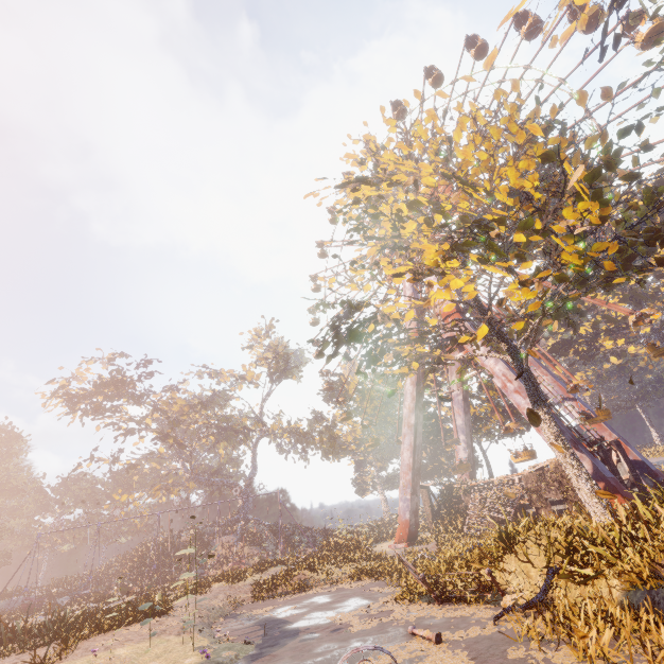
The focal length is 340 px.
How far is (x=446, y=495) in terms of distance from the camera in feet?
87.3

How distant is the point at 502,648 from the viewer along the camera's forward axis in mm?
6448

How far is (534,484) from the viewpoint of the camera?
21.6 metres

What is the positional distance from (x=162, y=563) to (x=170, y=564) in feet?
3.57

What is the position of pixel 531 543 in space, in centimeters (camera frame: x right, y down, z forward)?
(577, 611, 975)

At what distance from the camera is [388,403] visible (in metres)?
67.5

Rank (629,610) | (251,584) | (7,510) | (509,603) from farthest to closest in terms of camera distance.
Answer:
1. (7,510)
2. (251,584)
3. (509,603)
4. (629,610)

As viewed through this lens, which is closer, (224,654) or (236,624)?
(224,654)

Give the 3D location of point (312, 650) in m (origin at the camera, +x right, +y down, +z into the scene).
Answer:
(-0.47, 7.70, 8.20)

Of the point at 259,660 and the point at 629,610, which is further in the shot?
the point at 259,660

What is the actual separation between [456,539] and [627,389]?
66018 mm

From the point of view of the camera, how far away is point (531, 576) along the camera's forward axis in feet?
29.4

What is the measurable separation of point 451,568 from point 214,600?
11123mm

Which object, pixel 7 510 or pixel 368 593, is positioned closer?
pixel 368 593

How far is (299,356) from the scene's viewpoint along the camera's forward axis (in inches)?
2488

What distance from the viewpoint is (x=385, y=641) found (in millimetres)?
7950

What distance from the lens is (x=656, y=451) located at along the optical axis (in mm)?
50473

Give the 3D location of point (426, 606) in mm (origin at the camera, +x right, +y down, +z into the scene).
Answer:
(2860, 8246, 10181)

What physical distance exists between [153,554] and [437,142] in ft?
156

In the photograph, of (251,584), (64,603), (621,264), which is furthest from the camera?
(64,603)

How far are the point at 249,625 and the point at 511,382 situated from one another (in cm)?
1899

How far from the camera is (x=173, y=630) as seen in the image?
35.7ft

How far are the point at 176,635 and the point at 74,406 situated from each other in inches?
1753
